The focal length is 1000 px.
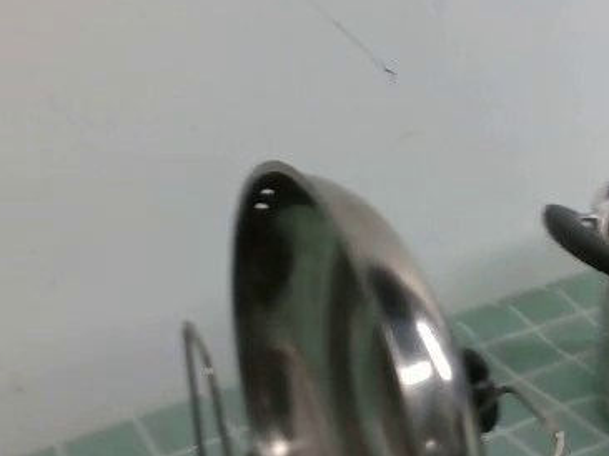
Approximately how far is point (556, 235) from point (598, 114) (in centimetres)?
21.8

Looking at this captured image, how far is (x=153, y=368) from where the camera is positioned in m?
0.624

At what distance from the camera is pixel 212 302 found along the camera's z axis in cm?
62.7

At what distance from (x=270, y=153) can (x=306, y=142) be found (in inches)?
1.00

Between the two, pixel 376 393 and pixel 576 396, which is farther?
pixel 576 396

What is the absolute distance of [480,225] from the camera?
0.720 metres

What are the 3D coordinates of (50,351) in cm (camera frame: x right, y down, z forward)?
(-14.5, 7.1, 58.2)

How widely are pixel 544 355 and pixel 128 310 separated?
0.284 metres

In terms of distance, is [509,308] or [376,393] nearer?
[376,393]

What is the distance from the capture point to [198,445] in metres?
0.591

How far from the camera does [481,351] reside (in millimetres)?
690

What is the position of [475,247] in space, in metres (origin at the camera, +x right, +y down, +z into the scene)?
(0.124, 0.014, 0.727)

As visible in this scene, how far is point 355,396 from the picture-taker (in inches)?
17.48

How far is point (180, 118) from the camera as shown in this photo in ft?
1.856

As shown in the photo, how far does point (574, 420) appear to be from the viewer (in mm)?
617

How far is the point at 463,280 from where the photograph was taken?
734 millimetres

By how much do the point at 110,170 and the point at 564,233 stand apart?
0.822 ft

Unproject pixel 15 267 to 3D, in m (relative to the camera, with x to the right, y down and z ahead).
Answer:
(-0.156, 0.021, 0.551)

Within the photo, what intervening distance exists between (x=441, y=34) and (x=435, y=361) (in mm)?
354

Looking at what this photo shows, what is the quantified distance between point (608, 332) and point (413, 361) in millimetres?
326
